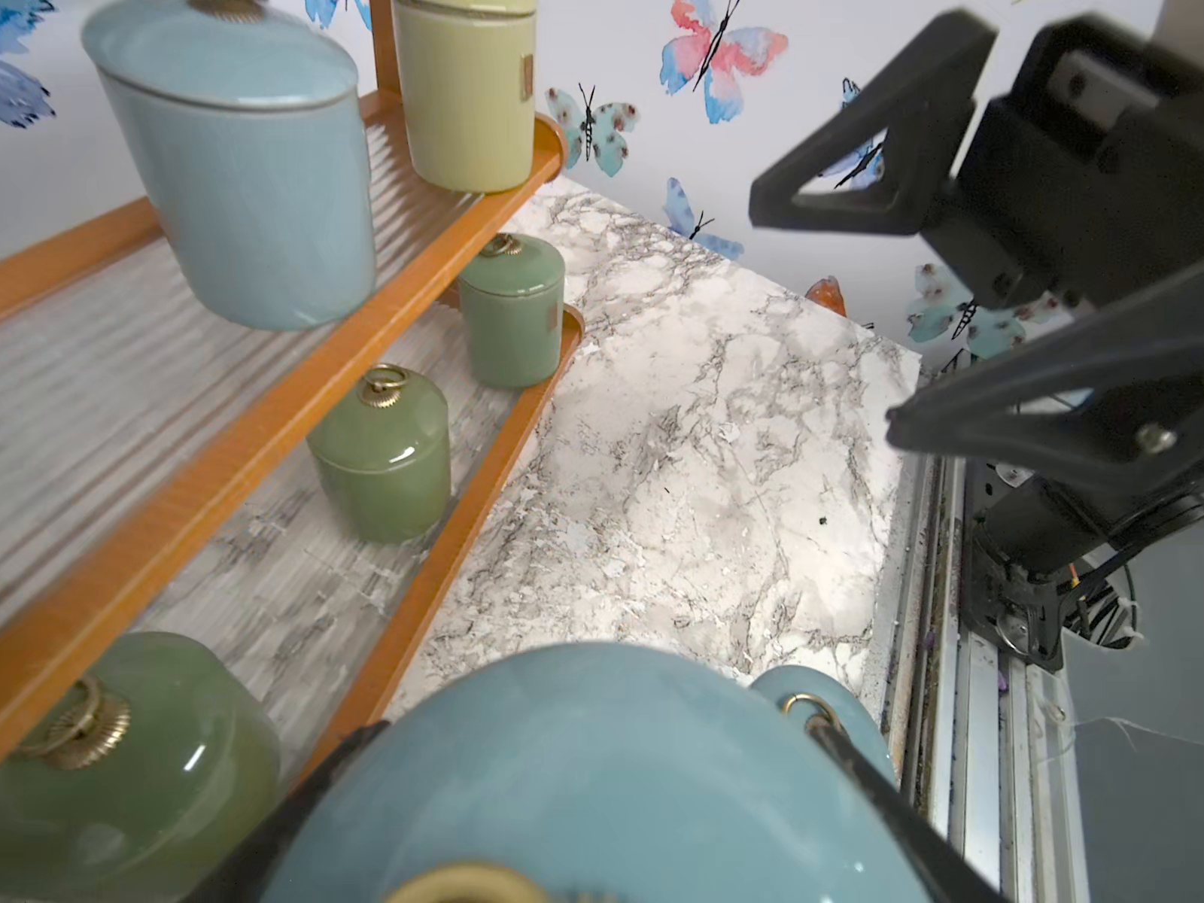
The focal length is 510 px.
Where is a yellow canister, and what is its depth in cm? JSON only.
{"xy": [464, 42], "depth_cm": 24.9}
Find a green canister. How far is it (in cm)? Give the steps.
Pixel: (378, 443)
Opposite edges: (338, 511), (446, 403)
Size in pixels = sqrt((446 - 338)**2 + (511 - 403)**2) = 153 px
Physical size ~ 8.3 cm
Depth = focal length * physical size / size in pixels = 510 * 8.3 / 153 = 27.7 cm
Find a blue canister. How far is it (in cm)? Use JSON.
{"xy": [228, 86], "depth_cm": 15.3}
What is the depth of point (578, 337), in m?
0.473
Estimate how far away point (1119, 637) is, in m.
0.390
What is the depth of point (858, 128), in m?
0.166
